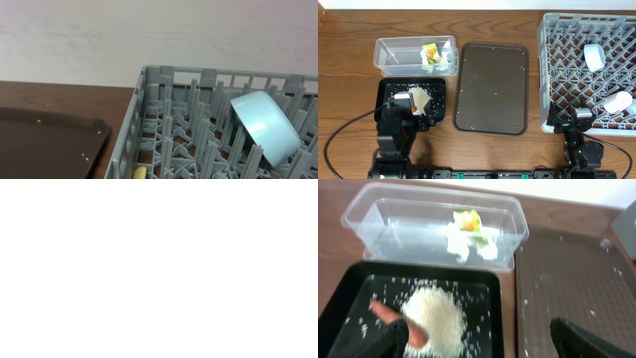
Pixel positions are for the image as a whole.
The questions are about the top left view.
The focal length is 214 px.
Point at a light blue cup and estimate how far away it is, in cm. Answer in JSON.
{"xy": [263, 125], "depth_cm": 28.0}
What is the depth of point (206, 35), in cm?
53.7
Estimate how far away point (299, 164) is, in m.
0.249
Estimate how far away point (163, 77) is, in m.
0.485
